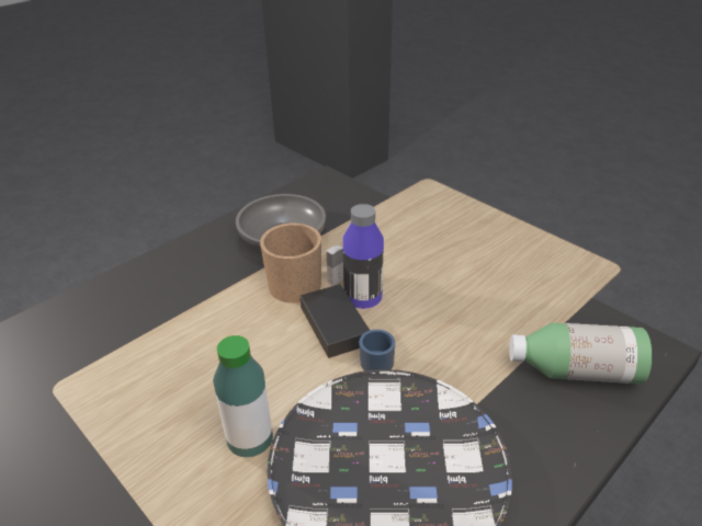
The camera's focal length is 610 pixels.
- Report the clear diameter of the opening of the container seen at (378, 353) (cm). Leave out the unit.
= 3.4
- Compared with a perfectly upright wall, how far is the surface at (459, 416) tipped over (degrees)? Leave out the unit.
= 73
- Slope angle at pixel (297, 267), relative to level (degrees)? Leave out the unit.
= 87
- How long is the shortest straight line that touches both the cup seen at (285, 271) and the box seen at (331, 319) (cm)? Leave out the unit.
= 1.0
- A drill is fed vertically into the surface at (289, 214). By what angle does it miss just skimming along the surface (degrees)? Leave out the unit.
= 60
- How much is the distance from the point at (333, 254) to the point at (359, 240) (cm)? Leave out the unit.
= 7.6
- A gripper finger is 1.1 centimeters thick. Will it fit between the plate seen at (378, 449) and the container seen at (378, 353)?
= Nope.
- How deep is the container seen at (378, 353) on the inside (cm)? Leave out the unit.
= 3.1
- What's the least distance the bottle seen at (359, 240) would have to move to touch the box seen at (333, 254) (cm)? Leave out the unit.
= 1.7
